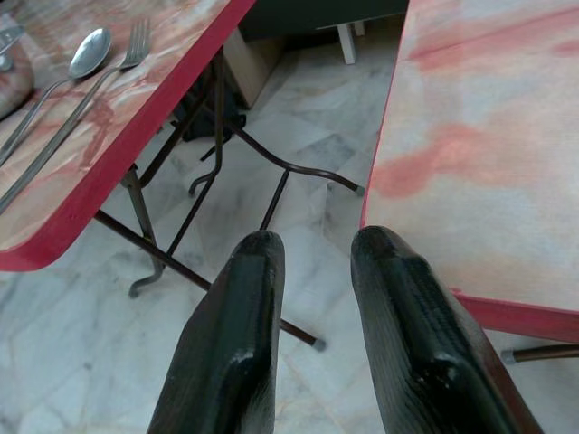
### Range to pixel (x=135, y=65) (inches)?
11 in or so.

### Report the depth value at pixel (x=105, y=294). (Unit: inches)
I'd say 46 in.

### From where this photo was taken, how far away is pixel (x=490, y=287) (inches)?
Roughly 4 in from the viewpoint.

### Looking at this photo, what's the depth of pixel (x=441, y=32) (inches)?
The depth is 7 in.

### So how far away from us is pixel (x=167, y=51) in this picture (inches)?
11 in, roughly.

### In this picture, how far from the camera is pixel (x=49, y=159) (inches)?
That's 9 in.

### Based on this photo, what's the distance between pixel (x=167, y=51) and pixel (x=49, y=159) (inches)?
About 5 in, straight-line.

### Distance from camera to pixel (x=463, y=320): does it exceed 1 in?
Yes

